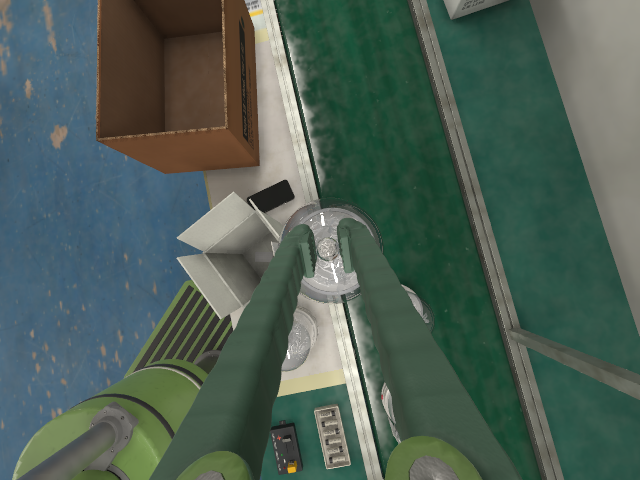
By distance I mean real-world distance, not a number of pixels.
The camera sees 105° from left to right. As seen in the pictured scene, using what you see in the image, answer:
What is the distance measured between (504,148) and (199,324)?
4.247 ft

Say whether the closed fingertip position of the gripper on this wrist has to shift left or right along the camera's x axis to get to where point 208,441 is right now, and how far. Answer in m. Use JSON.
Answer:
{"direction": "left", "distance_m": 0.035}

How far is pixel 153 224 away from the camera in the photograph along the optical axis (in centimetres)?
164.1

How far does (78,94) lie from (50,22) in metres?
0.624

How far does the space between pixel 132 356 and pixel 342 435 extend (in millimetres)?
1534

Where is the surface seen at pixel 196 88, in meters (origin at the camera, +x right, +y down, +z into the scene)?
(-0.432, -0.529, 0.862)

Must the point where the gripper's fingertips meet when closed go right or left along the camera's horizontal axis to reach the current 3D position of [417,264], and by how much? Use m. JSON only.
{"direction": "right", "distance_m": 0.299}

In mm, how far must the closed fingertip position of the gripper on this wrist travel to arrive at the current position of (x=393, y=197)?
620

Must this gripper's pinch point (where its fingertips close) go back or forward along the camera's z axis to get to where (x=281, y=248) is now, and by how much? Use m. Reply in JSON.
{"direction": "back", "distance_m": 0.038}

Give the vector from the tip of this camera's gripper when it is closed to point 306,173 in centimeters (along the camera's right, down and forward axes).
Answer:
(-5.1, -22.3, 58.1)

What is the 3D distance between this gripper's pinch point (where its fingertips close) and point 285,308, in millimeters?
110

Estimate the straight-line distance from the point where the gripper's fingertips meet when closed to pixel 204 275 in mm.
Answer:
392

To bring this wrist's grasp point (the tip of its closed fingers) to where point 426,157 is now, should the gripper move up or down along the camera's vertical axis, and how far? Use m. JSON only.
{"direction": "up", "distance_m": 0.269}

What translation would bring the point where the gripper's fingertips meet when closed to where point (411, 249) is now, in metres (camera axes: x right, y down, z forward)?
(0.281, 0.026, 0.543)

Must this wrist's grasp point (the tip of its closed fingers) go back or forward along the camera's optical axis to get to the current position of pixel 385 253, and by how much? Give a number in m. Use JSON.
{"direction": "forward", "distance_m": 0.548}

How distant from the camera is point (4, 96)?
1.794 m

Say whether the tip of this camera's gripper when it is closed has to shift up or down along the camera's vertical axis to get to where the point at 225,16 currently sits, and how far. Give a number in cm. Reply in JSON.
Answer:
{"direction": "up", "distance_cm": 56.1}

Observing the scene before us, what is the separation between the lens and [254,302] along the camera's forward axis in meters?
0.126

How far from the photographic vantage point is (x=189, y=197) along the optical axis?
1636 mm

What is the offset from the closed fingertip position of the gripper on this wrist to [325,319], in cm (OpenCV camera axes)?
(1.1, 24.8, 54.6)
